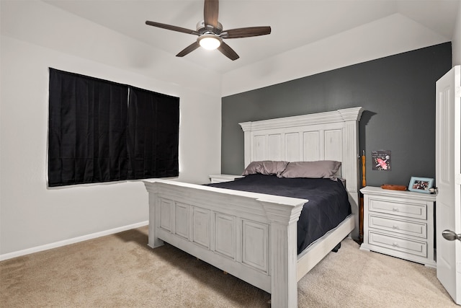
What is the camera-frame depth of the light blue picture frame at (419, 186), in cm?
251.2
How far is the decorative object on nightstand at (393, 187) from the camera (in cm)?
264.5
